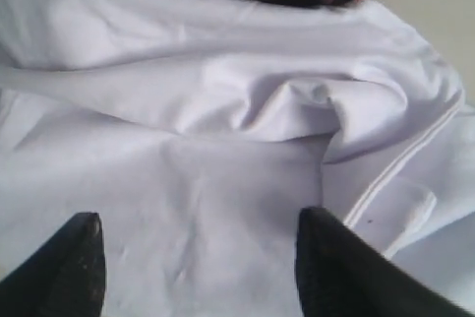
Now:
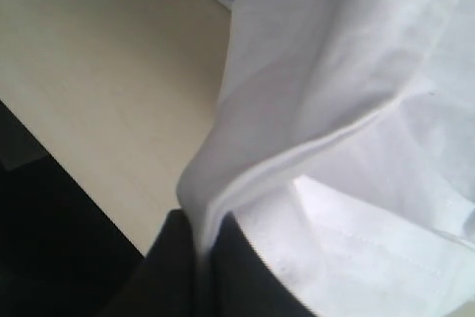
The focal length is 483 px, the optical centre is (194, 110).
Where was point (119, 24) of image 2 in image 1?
out of view
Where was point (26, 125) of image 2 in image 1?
out of view
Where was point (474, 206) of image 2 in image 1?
out of view
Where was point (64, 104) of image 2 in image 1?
out of view
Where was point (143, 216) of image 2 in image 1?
out of view
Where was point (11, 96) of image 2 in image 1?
out of view
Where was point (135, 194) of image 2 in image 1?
out of view
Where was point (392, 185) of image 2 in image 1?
out of view
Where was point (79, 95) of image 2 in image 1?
out of view
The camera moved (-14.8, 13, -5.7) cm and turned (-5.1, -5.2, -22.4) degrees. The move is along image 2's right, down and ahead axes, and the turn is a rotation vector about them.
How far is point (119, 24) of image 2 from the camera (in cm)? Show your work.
Same point in image 1: out of view, so can't triangulate
Depth ≈ 39.2 cm
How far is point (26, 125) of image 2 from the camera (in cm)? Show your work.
Same point in image 1: out of view, so can't triangulate
Depth ≈ 40.6 cm
